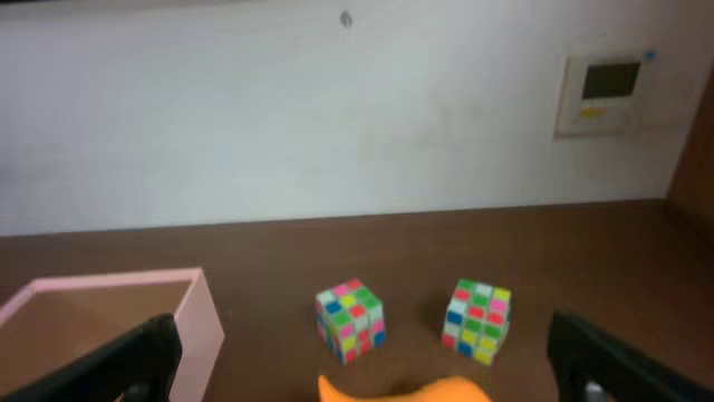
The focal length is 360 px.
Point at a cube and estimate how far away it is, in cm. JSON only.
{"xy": [350, 314], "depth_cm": 37.8}
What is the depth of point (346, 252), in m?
0.573
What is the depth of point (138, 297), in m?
0.392
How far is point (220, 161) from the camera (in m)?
0.641
